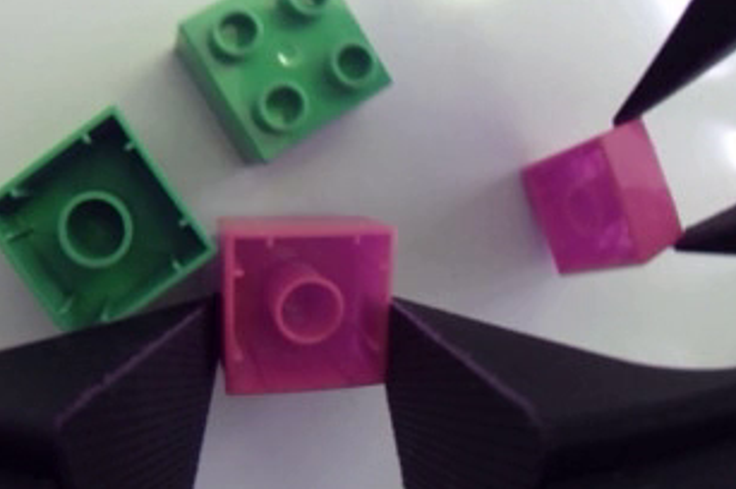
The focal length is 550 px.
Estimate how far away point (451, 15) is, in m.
0.132
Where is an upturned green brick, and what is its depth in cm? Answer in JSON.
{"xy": [97, 224], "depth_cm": 9.1}
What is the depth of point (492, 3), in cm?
13.5
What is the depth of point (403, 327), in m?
0.087
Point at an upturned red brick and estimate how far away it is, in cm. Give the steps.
Location: (308, 284)
Opposite edges: (221, 306), (389, 306)
Apparent span = 389 − 221 = 168 px
True span ≈ 3.0 cm
Depth = focal length × true span / apparent span = 550 × 3.0 / 168 = 9.8 cm
